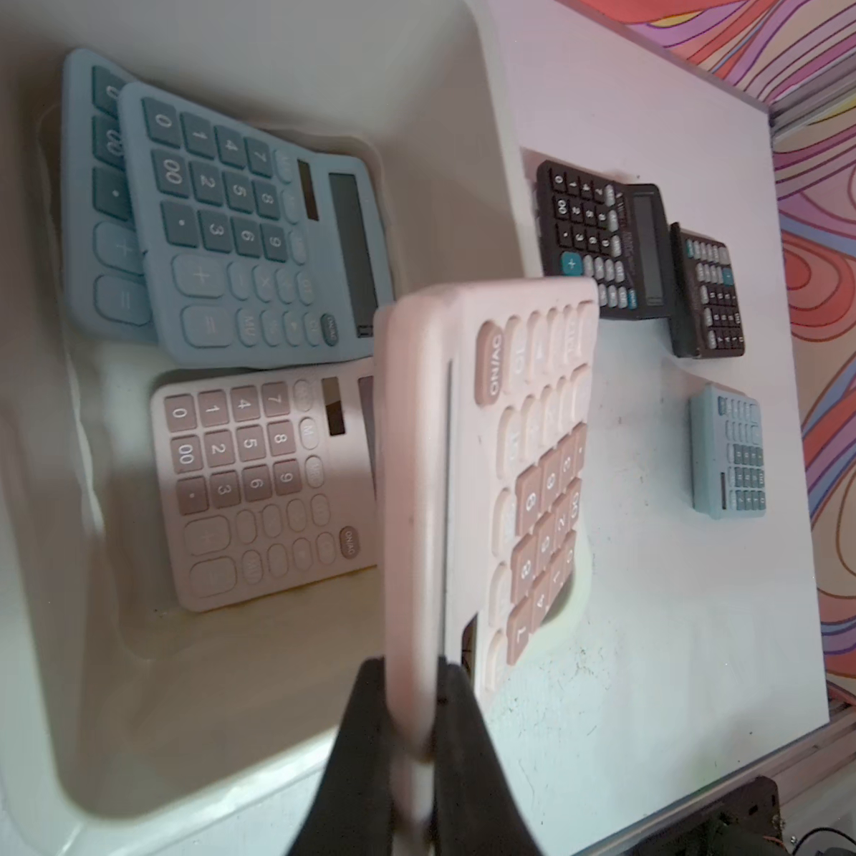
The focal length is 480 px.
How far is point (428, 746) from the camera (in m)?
0.079
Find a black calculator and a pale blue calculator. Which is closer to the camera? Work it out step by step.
Black calculator: at (602, 218), depth ≈ 41.8 cm
Pale blue calculator: at (258, 215), depth ≈ 24.8 cm
Compare the depths: 24.8 < 41.8
Closer: pale blue calculator
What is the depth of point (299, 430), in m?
0.285
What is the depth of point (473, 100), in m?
0.229
